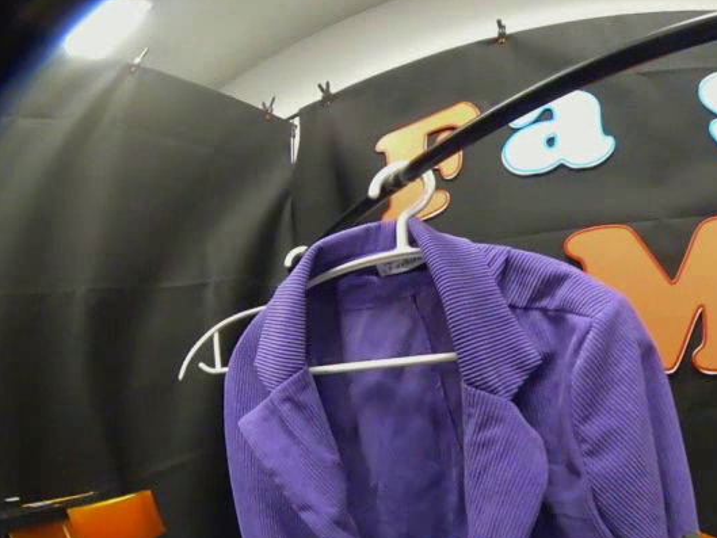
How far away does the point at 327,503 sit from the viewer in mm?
319

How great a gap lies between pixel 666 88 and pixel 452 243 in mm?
744

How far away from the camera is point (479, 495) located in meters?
0.28

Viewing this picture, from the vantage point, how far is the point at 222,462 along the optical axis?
92.1cm

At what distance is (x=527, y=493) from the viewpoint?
26.2cm

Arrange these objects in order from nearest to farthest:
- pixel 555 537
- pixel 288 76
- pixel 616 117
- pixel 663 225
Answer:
1. pixel 555 537
2. pixel 663 225
3. pixel 616 117
4. pixel 288 76

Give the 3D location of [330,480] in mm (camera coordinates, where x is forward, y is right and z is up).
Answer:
(332, -39, -193)

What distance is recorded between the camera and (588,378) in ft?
0.88

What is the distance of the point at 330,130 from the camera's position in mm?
1240

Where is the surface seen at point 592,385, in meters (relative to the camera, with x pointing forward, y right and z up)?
(0.266, 0.165, -0.094)

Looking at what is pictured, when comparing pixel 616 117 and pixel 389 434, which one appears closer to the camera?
pixel 389 434

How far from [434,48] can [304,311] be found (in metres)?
1.08

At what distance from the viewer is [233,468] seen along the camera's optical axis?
1.267 ft

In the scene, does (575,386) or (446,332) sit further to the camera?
(446,332)

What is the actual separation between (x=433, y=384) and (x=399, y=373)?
0.03 m

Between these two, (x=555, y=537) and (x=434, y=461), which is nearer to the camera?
(x=555, y=537)

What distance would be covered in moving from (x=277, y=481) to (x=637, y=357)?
316 millimetres

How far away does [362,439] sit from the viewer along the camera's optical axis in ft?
1.27

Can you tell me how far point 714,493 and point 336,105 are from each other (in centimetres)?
146.4

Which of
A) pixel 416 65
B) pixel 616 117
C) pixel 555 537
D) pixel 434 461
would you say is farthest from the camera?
pixel 416 65

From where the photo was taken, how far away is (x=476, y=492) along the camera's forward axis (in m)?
0.29

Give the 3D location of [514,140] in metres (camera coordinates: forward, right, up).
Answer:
(0.853, 0.297, 0.319)

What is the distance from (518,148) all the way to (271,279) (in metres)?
0.71
